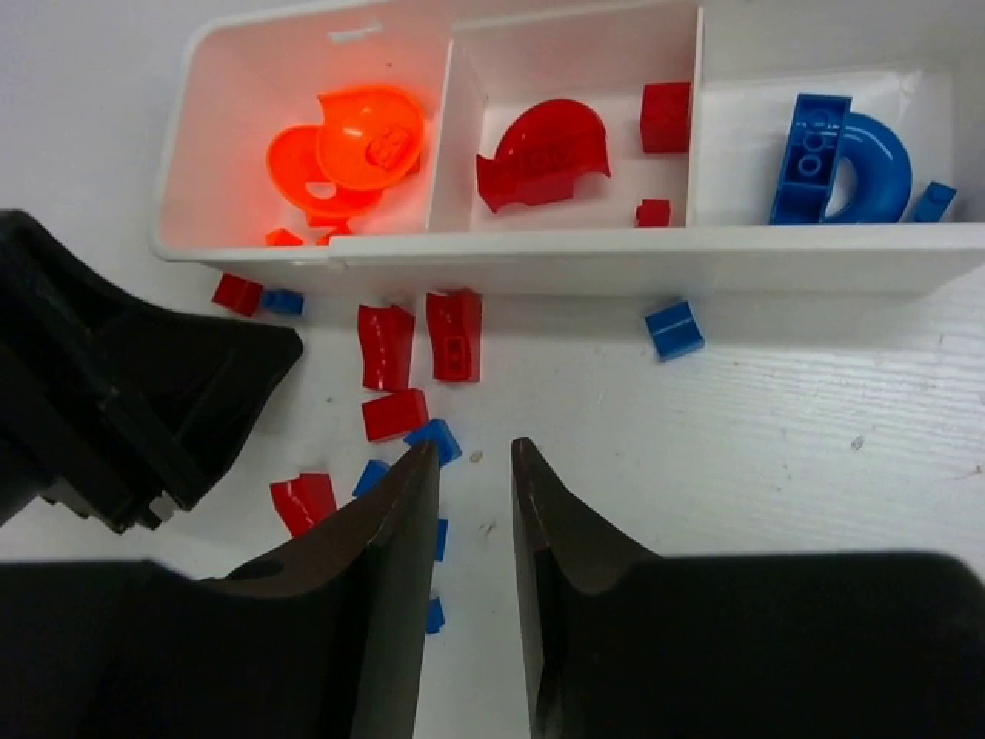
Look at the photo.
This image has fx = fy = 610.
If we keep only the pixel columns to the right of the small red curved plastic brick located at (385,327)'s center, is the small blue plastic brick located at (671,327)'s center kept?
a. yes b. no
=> a
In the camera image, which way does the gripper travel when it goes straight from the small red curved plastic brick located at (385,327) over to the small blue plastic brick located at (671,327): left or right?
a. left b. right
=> b
